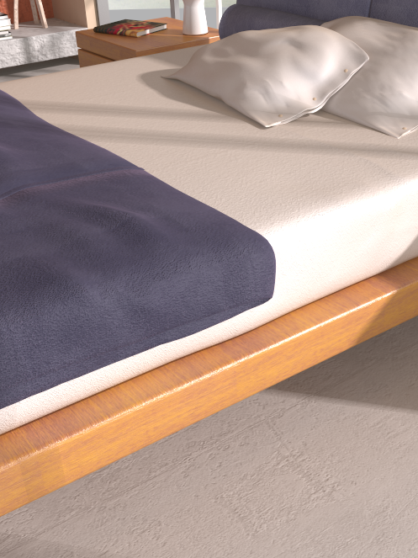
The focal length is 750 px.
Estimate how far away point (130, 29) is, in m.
3.807
